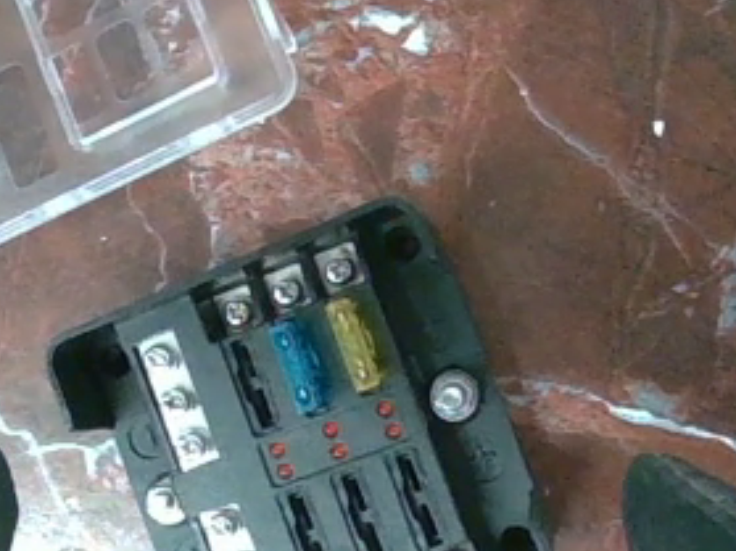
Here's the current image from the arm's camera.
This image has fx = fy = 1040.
How much extra distance from the camera does the spot at pixel (14, 278) have compared with the spot at pixel (494, 412)?
=> about 38 millimeters
Measure the spot at pixel (589, 370) to the spot at pixel (14, 278), straight line.
=> about 142 millimeters
I'd like to know the distance between the spot at pixel (494, 412) and the spot at pixel (120, 217).
=> about 103 millimeters
Please determine how far apart the spot at pixel (143, 35) and the spot at pixel (721, 159) are.
=> about 129 millimeters
Range to the spot at pixel (589, 370)?
=> about 230 millimeters
camera to the spot at pixel (120, 217) distance pls
=> about 254 millimeters
